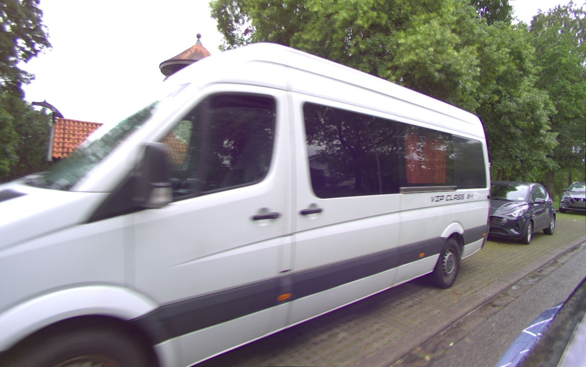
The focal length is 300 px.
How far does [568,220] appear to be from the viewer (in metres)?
12.1

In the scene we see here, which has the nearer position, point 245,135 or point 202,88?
point 202,88

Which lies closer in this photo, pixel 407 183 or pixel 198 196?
pixel 198 196

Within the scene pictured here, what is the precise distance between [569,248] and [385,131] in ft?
22.5

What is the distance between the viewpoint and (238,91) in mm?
2123

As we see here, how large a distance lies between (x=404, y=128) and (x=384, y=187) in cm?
90

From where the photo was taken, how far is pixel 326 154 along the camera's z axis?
2.55 m

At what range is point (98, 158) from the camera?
3006 millimetres

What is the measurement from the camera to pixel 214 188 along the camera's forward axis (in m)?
1.96

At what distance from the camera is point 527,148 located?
461 inches

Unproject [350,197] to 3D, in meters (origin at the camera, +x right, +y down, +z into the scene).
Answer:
(0.56, 0.16, 2.77)

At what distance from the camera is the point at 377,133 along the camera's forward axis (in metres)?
2.93

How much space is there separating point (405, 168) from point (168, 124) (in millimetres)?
2541

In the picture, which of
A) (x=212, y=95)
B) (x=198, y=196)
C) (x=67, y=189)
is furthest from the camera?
(x=212, y=95)

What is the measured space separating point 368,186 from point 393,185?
0.43 meters

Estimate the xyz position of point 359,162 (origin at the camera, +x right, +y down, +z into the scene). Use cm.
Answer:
(67, -16, 290)

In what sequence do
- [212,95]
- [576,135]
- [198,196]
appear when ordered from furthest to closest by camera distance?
[576,135] → [212,95] → [198,196]

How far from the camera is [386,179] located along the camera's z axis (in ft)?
10.3

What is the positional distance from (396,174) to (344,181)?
846mm

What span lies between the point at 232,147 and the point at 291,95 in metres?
0.69

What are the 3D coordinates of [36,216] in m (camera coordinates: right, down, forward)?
(-1.19, 0.17, 1.43)

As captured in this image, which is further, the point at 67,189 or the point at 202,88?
the point at 202,88

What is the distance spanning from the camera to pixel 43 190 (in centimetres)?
168
